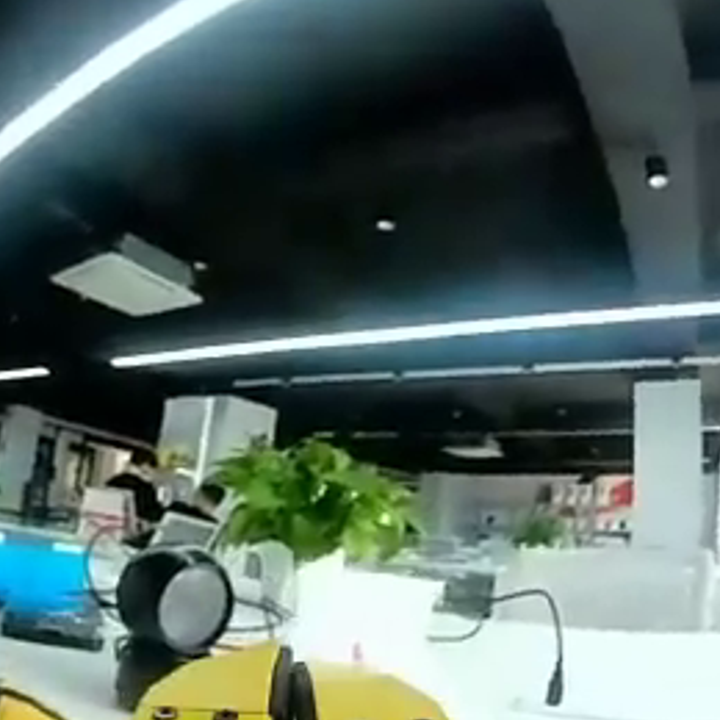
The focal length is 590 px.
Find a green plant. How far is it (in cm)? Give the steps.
Location: (317, 502)
Edges: (314, 438), (318, 555)
Span in pixels = √((318 - 314)² + (555 - 438)²) = 117 px
Actual span ≈ 19.9 cm
Depth = focal length · actual span / span in pixels = 590 · 19.9 / 117 = 100.4 cm
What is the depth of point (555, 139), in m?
2.583
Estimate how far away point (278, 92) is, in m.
2.598
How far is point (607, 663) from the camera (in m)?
0.646
